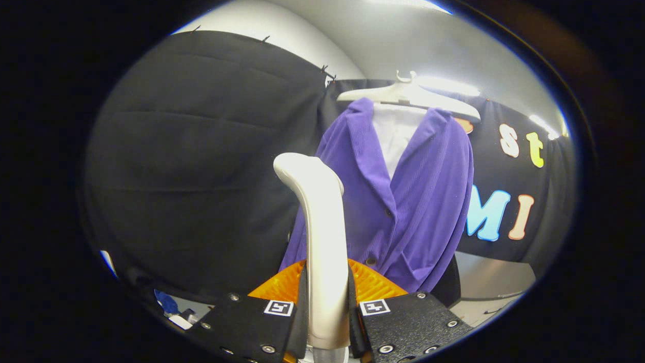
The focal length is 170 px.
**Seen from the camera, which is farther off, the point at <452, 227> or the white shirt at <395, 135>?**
The more distant is the white shirt at <395, 135>.

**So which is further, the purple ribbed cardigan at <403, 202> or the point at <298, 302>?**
Farther: the purple ribbed cardigan at <403, 202>

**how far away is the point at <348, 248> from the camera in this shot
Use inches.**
I'd say 12.6 inches.

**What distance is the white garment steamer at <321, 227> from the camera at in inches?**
The white garment steamer at <321, 227> sits about 4.8 inches away.

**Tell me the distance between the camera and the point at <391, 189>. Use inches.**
Somewhere near 11.6 inches.

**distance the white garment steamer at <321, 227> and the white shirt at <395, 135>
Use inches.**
It's about 11.8 inches.

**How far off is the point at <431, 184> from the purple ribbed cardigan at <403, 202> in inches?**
The distance is about 2.6 inches.

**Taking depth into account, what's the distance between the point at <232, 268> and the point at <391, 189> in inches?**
The distance is about 36.6 inches.

